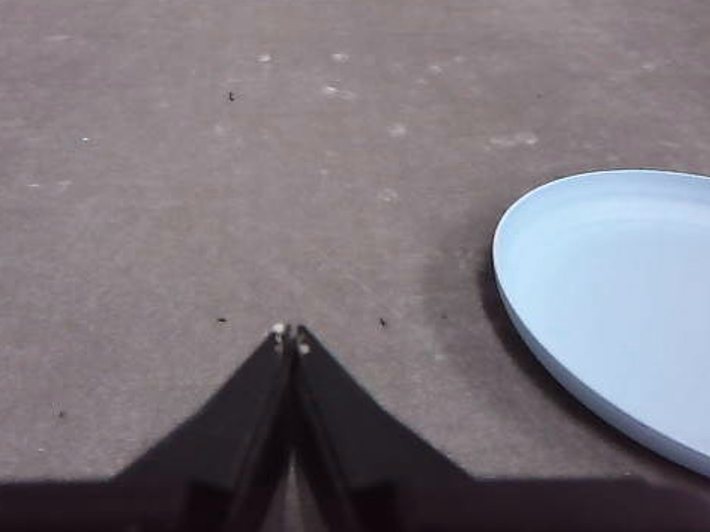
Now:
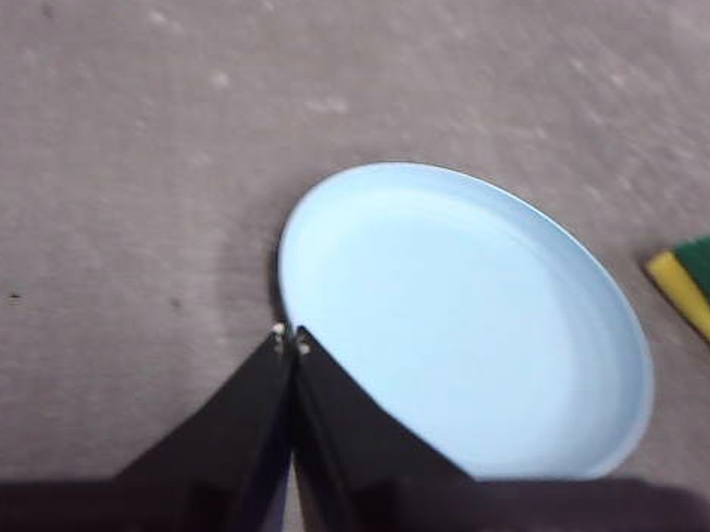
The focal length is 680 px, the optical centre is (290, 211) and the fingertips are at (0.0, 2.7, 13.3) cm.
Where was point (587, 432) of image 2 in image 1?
out of view
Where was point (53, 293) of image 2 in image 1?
[257, 317]
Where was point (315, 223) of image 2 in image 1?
[526, 235]
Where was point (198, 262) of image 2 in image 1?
[401, 283]
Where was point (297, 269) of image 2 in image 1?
[516, 281]
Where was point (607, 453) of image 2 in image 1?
out of view
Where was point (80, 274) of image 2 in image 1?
[282, 299]
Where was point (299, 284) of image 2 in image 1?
[519, 297]
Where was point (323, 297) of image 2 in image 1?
[550, 310]
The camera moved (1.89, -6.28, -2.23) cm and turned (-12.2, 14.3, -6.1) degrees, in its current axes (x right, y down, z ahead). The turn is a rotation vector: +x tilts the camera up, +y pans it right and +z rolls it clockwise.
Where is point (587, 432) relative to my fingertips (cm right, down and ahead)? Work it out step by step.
In image 1: out of view, so can't triangulate
Estimated depth ≈ 33.9 cm
Right of the camera ≈ 14.7 cm
Down from the camera ≈ 10.9 cm
From the fingertips = (right, down, depth) - fingertips = (14.7, 10.9, 33.9) - (0.0, 2.7, 13.3) = (14.7, 8.2, 20.6) cm
Between the fingers? no
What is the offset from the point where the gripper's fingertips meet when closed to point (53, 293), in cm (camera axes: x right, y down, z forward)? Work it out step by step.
In image 1: (257, 317)
Lens distortion: small
Without the rotation = (257, 317) rotated by (12.2, -14.3, 6.1) degrees = (78, 159)
Parallax in y = 159 - 293 = -134 px
Pixels from centre = 159 - 211 = -52 px
Depth = (focal length * move down - pixels from centre * move ahead) / parallax = (680 * (-6.28) - (-52) * (-2.23)) / (-134) = (-4270.4 - 115.96) / (-134) = -4386.36 / (-134) = 32.7 cm
Right of the camera = (x - centre x) * depth / focal length = (53 - 290) * 32.7 / 680 = -11.4 cm
Down from the camera = (y - centre y) * depth / focal length = (293 - 211) * 32.7 / 680 = 3.9 cm
From the fingertips = (right, down, depth) - fingertips = (-11.4, 3.9, 32.7) - (0.0, 2.7, 13.3) = (-11.4, 1.2, 19.4) cm
Between the fingers? no
